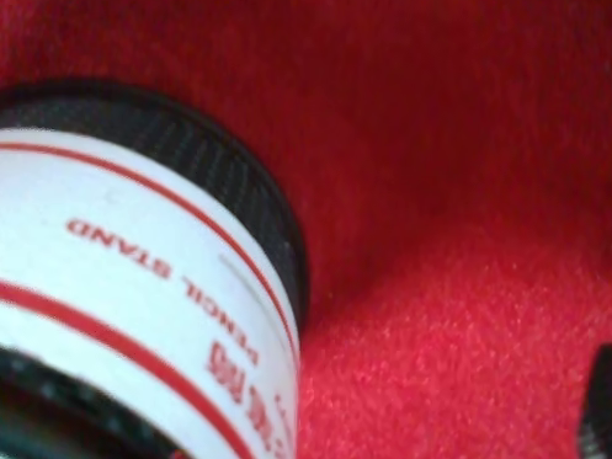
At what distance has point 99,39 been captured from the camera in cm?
14.1

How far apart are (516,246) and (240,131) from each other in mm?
61

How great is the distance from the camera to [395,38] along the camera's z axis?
139mm

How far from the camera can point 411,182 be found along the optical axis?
149 millimetres

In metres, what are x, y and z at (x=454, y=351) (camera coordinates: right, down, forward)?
(0.032, 0.026, 0.163)

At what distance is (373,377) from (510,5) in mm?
82

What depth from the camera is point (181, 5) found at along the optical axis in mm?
138

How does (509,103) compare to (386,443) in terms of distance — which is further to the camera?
(386,443)

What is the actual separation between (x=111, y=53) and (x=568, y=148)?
90 millimetres

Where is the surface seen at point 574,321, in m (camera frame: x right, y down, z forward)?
(0.057, 0.019, 0.160)

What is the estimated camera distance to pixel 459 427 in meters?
0.170

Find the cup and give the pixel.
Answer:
(104, 287)

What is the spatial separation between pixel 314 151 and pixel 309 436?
67 mm

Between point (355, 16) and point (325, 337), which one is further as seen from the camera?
point (325, 337)

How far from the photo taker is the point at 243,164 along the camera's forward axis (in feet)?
0.443

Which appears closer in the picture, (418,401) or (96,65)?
(96,65)

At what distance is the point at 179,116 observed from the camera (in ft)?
0.442

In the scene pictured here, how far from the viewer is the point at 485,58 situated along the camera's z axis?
0.140m
